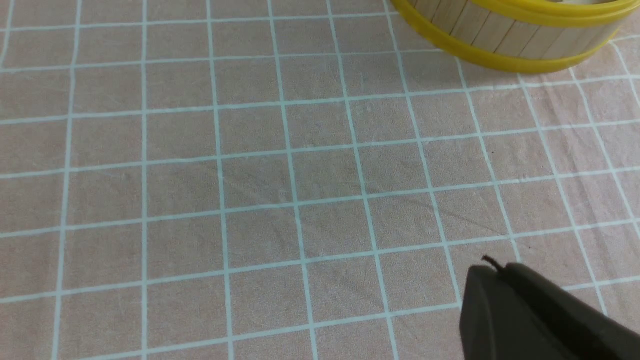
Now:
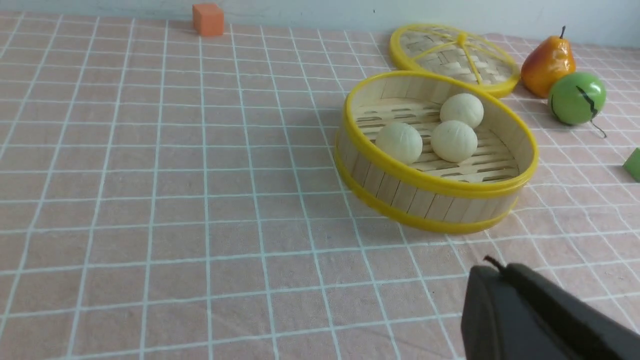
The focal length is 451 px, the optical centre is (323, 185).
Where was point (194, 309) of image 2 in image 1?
[202, 171]
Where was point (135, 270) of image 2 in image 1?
[129, 121]
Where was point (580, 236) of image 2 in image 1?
out of view
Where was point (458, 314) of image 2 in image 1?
[520, 179]
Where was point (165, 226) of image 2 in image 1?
[160, 63]
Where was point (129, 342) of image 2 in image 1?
[129, 210]
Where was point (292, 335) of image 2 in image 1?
[317, 203]
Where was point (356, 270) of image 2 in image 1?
[398, 123]
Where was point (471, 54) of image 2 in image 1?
out of view
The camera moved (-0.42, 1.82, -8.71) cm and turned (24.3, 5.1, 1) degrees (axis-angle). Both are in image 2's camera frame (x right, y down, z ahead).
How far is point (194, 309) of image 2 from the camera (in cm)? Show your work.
In image 1: (202, 171)
Lens distortion: small
With the camera's turn undone = (202, 171) rotated by (-24.3, -5.1, -1) degrees = (146, 378)
Disparity in y = 378 - 309 = 69 px
Pixels from centre = 378 - 185 = 193 px
Depth = (focal length × move down - pixels from centre × move ahead) / disparity = (451 × 1.82 - 193 × (-8.71)) / 69 = (820.82 - (-1681.03)) / 69 = 2501.85 / 69 = 36.3 cm
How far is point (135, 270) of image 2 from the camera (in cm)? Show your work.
In image 1: (129, 121)
Lens distortion: small
With the camera's turn undone = (129, 121) rotated by (-24.3, -5.1, -1) degrees = (72, 322)
Disparity in x = 72 - 135 = -63 px
Pixels from centre = 72 - 323 = -251 px
Depth = (focal length × move right - pixels from centre × move ahead) / disparity = (451 × (-0.42) - (-251) × (-8.71)) / (-63) = (-189.42 - 2186.21) / (-63) = -2375.63 / (-63) = 37.7 cm
